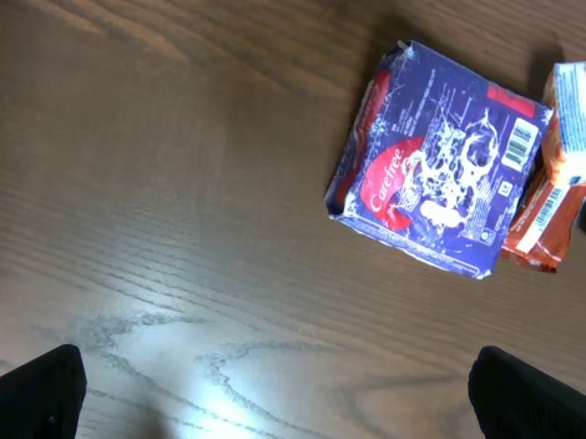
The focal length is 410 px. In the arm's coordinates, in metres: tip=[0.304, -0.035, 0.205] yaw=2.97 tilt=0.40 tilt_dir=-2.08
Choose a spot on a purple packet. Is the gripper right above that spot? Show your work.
Purple packet: pixel (429, 180)
Spot straight below the gripper: (235, 247)
Gap right in the picture ~ 0.120 m
Gap up in the picture ~ 0.051 m
Picture right, in the arm's axes = (cos(yaw), sin(yaw)) = (cos(2.97), sin(2.97)) = (-0.985, 0.171)
Picture up, in the arm's axes = (-sin(yaw), cos(yaw)) = (-0.171, -0.985)
Move = gap right * picture right + gap up * picture up = 0.120 * (-0.985, 0.171) + 0.051 * (-0.171, -0.985) = (-0.127, -0.030) m
Target = tip + move = (0.304, -0.035) + (-0.127, -0.030) = (0.177, -0.065) m
Distance to move = sqrt((-0.127)**2 + (-0.030)**2) = 0.130 m
Lined up (within 0.02 m)? 0.130 >= 0.02, so no
